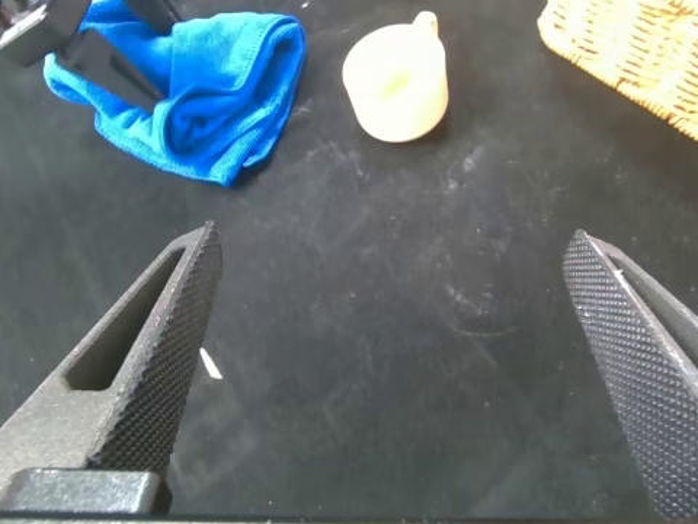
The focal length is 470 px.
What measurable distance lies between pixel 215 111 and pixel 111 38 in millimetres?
82

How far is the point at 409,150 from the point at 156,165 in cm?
16.8

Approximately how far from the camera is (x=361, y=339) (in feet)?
0.795

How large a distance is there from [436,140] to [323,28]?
128 mm

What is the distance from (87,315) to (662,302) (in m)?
0.301

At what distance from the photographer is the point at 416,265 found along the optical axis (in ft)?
0.816

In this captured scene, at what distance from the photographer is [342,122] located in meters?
0.296

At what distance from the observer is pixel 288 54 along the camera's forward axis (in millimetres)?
307

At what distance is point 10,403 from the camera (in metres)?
0.283

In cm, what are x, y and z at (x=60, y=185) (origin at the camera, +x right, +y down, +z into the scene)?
(-20.7, -5.5, 34.1)

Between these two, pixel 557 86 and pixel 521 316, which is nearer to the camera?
pixel 521 316

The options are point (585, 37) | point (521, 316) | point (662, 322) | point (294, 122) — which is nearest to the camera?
point (662, 322)

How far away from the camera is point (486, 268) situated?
0.782ft

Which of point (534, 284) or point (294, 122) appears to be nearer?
point (534, 284)

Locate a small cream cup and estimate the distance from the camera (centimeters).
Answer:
(396, 85), 25.0 centimeters

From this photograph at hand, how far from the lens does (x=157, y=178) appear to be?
1.047ft

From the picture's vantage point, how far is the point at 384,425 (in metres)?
0.224

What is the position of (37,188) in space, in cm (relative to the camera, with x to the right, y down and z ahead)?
(-22.7, -5.3, 34.6)
